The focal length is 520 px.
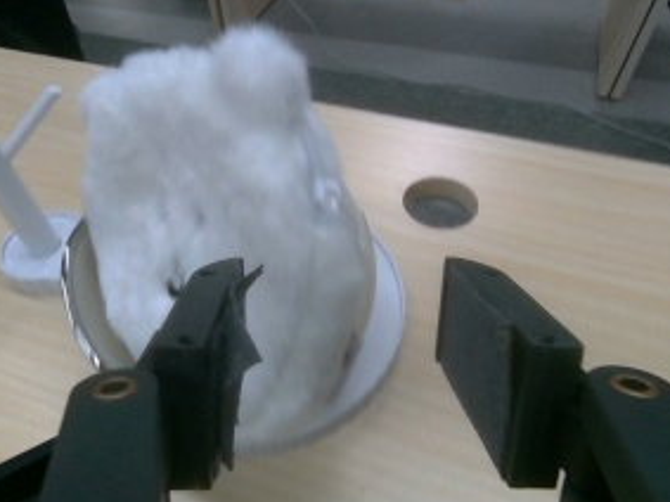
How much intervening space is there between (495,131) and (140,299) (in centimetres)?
136.1

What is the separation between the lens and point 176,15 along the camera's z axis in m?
1.87

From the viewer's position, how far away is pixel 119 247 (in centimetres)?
20.7

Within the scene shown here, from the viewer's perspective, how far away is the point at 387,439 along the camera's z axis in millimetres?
251

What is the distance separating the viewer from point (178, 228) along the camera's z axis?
0.589ft

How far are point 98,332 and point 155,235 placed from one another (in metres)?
0.05

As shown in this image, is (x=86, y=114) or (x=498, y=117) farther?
(x=498, y=117)

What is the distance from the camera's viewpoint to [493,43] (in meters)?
1.71

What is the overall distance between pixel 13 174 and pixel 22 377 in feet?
0.37

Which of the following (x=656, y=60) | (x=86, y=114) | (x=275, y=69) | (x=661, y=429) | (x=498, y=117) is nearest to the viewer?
(x=661, y=429)

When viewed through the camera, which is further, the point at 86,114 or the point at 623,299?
the point at 623,299

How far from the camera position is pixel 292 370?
0.15 metres

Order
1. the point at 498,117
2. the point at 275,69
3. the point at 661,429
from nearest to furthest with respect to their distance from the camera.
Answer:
the point at 661,429, the point at 275,69, the point at 498,117

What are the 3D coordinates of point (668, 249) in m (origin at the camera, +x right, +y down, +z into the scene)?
(0.205, -0.001, 0.332)

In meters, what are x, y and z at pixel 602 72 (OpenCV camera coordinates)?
(0.754, -0.506, 1.521)

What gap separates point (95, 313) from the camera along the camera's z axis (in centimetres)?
21.1

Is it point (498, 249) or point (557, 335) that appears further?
point (498, 249)

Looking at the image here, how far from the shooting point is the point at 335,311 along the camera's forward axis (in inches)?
5.82

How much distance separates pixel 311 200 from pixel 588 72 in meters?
1.71

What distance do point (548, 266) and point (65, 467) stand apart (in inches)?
12.30

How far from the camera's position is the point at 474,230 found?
33.9 cm

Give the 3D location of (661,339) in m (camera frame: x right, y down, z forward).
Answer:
(0.176, 0.048, 0.289)

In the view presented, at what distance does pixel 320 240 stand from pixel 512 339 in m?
0.07
